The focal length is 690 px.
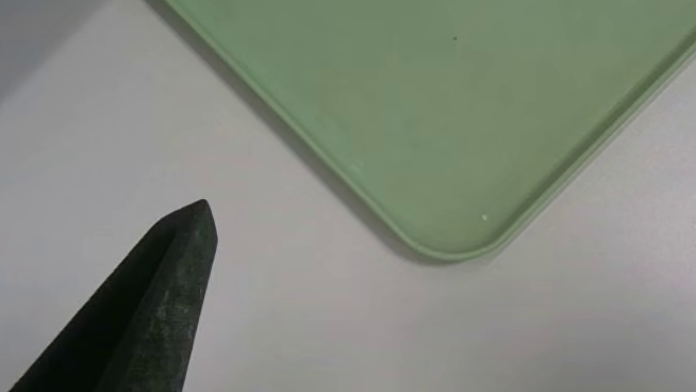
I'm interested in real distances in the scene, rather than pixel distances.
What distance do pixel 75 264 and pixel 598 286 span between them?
0.249 metres

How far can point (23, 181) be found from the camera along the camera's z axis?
352 mm

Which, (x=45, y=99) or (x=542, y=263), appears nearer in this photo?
(x=542, y=263)

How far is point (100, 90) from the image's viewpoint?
356 millimetres

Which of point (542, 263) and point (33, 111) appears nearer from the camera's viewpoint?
point (542, 263)

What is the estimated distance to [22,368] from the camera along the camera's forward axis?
1.098ft

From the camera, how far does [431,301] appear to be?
0.317 metres

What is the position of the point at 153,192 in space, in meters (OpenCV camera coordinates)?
(-0.092, -0.001, 0.343)

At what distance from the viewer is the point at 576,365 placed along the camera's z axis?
0.304 meters

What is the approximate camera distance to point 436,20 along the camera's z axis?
341 millimetres

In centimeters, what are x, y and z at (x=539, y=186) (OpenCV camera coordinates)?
(9.1, -0.4, 32.0)

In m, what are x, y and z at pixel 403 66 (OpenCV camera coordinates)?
(0.028, -0.062, 0.339)

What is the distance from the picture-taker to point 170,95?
13.82 inches

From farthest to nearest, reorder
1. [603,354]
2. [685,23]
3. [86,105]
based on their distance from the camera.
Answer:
[86,105] > [685,23] > [603,354]

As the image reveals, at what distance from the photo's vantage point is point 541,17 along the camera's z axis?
0.335 metres

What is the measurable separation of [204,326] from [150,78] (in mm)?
125

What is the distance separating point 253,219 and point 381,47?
10.4cm

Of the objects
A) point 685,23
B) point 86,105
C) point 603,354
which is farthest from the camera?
point 86,105

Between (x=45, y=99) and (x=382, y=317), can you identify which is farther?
(x=45, y=99)

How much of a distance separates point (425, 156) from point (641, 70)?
113mm

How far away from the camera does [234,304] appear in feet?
1.076

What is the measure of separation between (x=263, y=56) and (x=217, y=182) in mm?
66

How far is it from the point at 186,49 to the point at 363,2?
9.0cm
